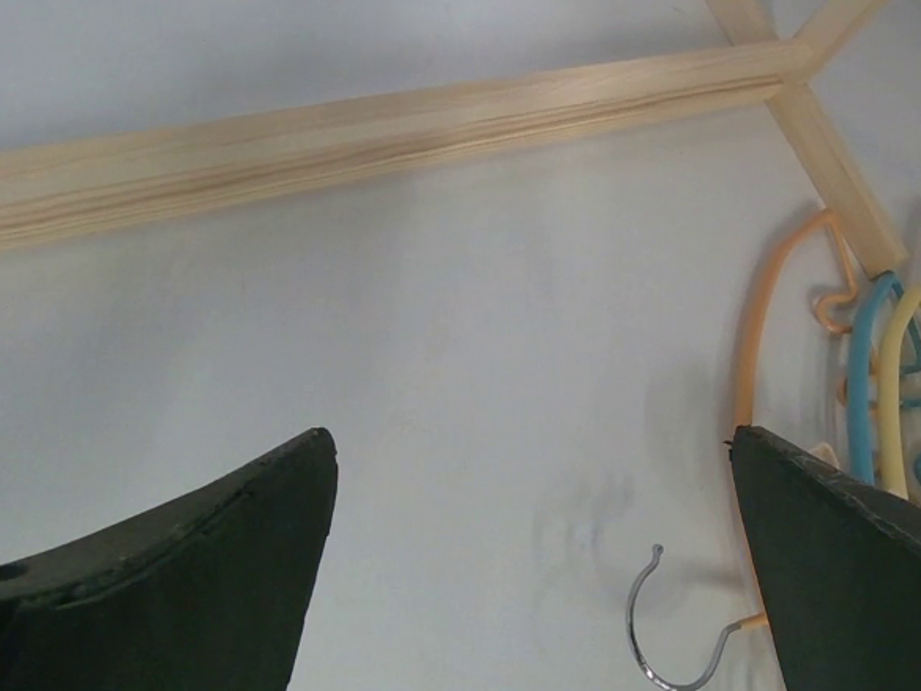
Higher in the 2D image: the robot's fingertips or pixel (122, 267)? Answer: pixel (122, 267)
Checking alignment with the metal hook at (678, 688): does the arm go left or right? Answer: right
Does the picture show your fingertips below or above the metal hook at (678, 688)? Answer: above
